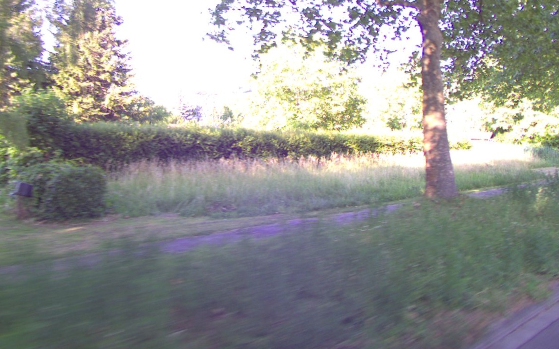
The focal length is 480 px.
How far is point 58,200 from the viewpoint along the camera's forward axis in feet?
44.5

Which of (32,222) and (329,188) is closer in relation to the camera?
(32,222)

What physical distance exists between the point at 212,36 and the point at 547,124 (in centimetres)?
5346

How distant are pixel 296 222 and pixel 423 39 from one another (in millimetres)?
6022

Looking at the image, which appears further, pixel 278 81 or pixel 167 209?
pixel 278 81

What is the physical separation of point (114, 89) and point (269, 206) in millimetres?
23503

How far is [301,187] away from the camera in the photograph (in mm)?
19061

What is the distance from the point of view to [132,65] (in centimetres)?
3832

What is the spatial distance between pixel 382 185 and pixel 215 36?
1039cm

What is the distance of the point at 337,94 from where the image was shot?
33.8 meters

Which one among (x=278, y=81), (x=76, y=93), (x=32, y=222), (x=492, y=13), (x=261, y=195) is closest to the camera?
(x=32, y=222)

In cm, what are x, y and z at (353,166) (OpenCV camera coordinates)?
(353, -40, 2391)

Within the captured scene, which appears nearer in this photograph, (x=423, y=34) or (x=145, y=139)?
(x=423, y=34)

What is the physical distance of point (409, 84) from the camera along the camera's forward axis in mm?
17876

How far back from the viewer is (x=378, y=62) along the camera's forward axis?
51.0 ft

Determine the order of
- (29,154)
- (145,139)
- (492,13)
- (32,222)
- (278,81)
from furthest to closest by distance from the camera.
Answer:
(278,81)
(145,139)
(29,154)
(492,13)
(32,222)

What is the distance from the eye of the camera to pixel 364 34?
16.5 m

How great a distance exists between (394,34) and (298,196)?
6.65 m

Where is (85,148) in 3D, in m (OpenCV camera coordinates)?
(-8.33, -1.05, 19.89)

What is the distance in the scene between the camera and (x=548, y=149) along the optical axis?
52579mm

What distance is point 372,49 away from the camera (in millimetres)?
17937

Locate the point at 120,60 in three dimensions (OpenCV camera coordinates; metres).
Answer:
(-13.12, -9.04, 38.15)

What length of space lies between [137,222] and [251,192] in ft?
16.5
